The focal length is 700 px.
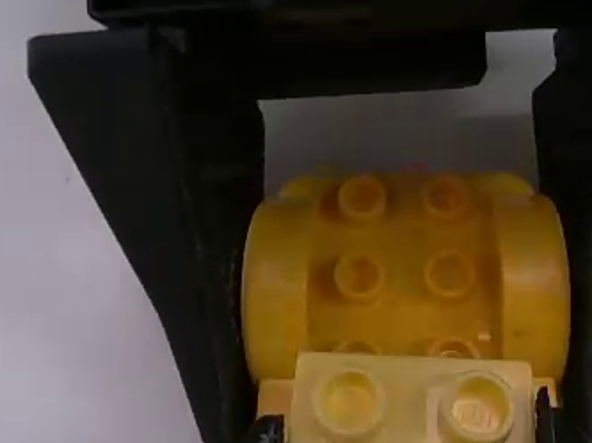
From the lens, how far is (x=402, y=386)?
92 mm

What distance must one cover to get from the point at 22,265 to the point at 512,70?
13.0 cm

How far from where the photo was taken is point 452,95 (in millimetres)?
174

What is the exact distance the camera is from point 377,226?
119 millimetres

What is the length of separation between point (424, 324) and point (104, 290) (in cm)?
8.1

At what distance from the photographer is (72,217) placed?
17.5 cm

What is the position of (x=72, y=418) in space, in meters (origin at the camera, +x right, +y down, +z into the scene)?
(-0.045, 0.041, 0.150)

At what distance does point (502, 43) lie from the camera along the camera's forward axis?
0.591ft

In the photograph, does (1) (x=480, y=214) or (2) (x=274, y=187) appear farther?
(2) (x=274, y=187)

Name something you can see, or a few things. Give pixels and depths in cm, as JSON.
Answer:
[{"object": "yellow car", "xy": [402, 239], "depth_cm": 11.8}]

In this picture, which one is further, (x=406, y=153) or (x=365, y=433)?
(x=406, y=153)

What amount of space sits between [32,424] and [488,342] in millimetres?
97

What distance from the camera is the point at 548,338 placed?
0.352 ft

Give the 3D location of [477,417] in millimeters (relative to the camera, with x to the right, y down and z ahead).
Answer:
(23, 25, 88)

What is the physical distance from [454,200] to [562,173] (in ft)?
0.074

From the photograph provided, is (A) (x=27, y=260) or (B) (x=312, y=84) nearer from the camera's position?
(B) (x=312, y=84)

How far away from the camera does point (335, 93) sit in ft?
0.458

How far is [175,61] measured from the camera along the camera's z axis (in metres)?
0.105
